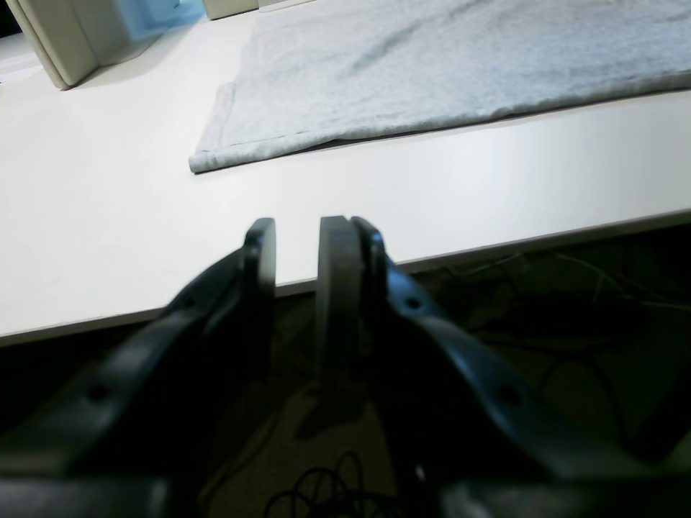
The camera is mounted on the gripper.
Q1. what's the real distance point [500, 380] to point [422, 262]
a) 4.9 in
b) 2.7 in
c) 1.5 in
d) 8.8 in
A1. a

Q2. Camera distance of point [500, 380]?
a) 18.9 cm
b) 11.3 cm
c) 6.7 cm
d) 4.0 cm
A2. c

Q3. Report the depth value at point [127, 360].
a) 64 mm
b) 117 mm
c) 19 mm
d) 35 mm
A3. a

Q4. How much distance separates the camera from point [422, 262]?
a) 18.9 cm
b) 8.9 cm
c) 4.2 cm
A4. a

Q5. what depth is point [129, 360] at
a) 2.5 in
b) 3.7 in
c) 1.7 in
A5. a

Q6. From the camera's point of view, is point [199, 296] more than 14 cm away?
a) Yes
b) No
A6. b

